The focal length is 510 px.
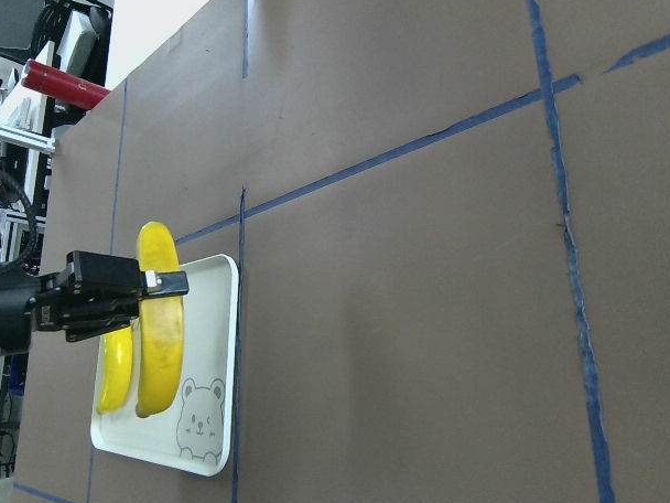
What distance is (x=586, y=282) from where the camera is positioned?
354mm

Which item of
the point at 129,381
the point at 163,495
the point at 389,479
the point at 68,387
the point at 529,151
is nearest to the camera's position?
the point at 529,151

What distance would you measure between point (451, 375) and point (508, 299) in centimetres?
7.9

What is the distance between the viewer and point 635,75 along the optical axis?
1.166ft

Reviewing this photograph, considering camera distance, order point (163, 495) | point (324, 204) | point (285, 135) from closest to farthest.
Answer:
point (324, 204)
point (285, 135)
point (163, 495)

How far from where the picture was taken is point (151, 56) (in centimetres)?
96.7

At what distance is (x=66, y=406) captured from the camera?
958 millimetres

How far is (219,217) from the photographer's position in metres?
0.702

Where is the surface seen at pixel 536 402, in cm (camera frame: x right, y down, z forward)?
(14.4, 10.8, 36.4)

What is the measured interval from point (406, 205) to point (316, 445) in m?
0.251

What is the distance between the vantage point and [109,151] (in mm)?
1033

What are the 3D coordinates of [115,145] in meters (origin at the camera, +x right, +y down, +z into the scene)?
(-0.439, -0.212, 1.020)

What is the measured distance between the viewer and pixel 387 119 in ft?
1.687

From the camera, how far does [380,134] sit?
0.517 meters

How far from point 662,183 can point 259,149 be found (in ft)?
1.529

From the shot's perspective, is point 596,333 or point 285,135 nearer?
point 596,333

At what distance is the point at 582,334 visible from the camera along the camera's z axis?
35.1 cm

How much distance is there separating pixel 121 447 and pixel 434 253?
0.601 m

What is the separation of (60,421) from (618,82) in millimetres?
1044

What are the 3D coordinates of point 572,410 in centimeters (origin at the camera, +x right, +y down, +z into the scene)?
(16.2, 10.9, 34.7)

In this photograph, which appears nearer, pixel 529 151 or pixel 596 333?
pixel 596 333

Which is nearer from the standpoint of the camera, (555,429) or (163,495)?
(555,429)

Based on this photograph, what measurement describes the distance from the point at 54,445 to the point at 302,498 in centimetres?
68.8
